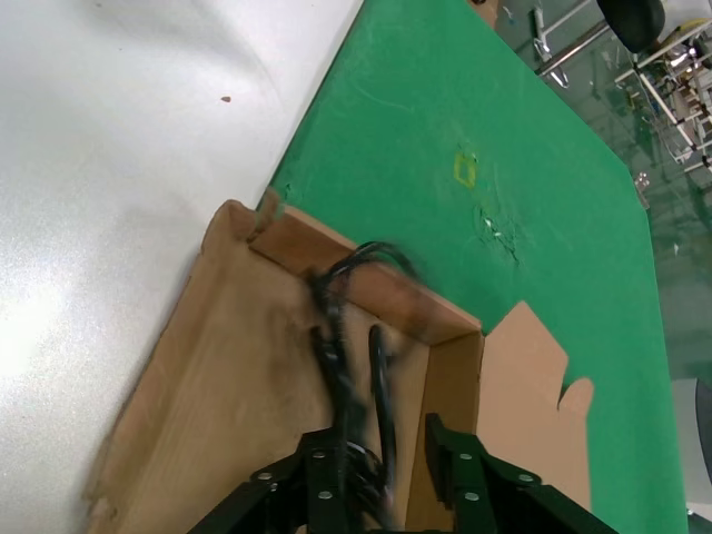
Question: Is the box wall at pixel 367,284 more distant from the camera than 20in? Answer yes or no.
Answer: No.

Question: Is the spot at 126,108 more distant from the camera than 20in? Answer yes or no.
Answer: No.

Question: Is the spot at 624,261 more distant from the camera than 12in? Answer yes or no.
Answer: Yes.

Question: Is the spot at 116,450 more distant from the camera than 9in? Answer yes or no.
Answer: No.

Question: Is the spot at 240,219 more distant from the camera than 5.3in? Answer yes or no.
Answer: Yes.

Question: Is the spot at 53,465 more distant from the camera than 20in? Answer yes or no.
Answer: No.

